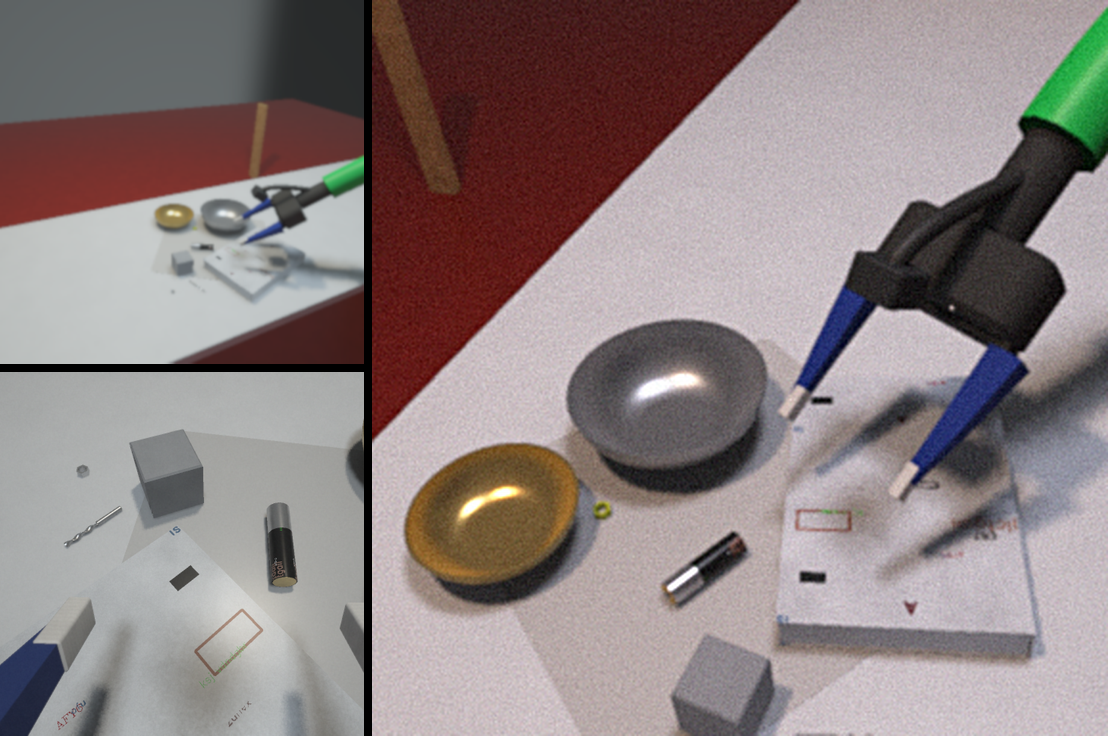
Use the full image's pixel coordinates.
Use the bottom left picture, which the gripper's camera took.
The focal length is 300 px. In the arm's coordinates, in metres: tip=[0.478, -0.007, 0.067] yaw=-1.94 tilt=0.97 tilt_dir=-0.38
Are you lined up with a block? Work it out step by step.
Block: at (168, 472)
Spot straight below the gripper: (214, 652)
Offset right in the image ≈ -0.035 m
Offset up in the image ≈ 0.121 m
Image right, in the arm's axes = (cos(yaw), sin(yaw)) = (cos(-1.94), sin(-1.94)) = (-0.361, -0.933)
Image up, in the arm's axes = (-sin(yaw), cos(yaw)) = (0.933, -0.361)
Move = offset right * image right + offset up * image up = -0.035 * (-0.361, -0.933) + 0.121 * (0.933, -0.361) = (0.126, -0.011) m
Target = tip + move = (0.478, -0.007) + (0.126, -0.011) = (0.604, -0.018) m
Length of the move = sqrt(0.126^2 + (-0.011)^2) = 0.126 m
Lined up (within 0.02 m)? 0.126 >= 0.02, so no
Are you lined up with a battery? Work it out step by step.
Battery: at (280, 545)
Spot straight below the gripper: (214, 652)
Offset right in the image ≈ 0.047 m
Offset up in the image ≈ 0.077 m
Image right, in the arm's axes = (cos(yaw), sin(yaw)) = (cos(-1.94), sin(-1.94)) = (-0.361, -0.933)
Image up, in the arm's axes = (-sin(yaw), cos(yaw)) = (0.933, -0.361)
Move = offset right * image right + offset up * image up = 0.047 * (-0.361, -0.933) + 0.077 * (0.933, -0.361) = (0.055, -0.072) m
Target = tip + move = (0.478, -0.007) + (0.055, -0.072) = (0.533, -0.079) m
Length of the move = sqrt(0.055^2 + (-0.072)^2) = 0.091 m
Lined up (within 0.02 m)? 0.091 >= 0.02, so no
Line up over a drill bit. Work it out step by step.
Drill bit: at (95, 525)
Spot straight below the gripper: (214, 652)
Offset right in the image ≈ -0.098 m
Offset up in the image ≈ 0.101 m
Image right, in the arm's axes = (cos(yaw), sin(yaw)) = (cos(-1.94), sin(-1.94)) = (-0.361, -0.933)
Image up, in the arm's axes = (-sin(yaw), cos(yaw)) = (0.933, -0.361)
Move = offset right * image right + offset up * image up = -0.098 * (-0.361, -0.933) + 0.101 * (0.933, -0.361) = (0.130, 0.055) m
Target = tip + move = (0.478, -0.007) + (0.130, 0.055) = (0.608, 0.048) m
Length of the move = sqrt(0.130^2 + 0.055^2) = 0.141 m
Lined up before moving (within 0.02 m)? 0.141 >= 0.02, so no
